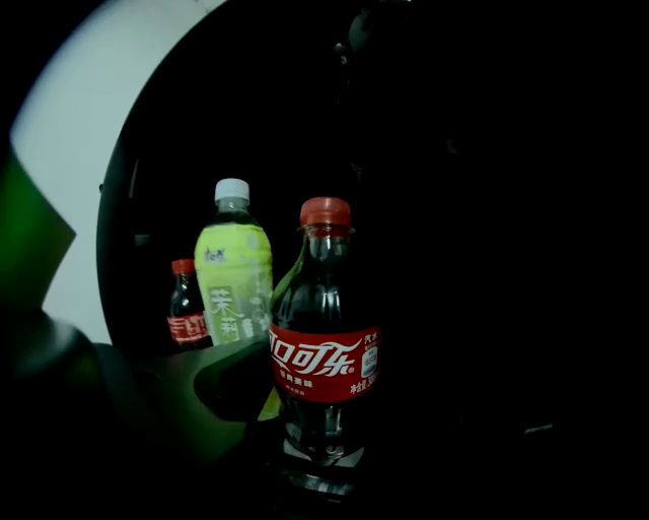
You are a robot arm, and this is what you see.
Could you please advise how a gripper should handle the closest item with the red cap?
Grip its sides gently, keeping it upright
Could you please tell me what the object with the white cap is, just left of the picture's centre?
A bottled drink with a yellow-green label
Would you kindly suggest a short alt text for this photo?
Three drink bottles in a dark scene
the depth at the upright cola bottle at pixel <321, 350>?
5.7 centimeters
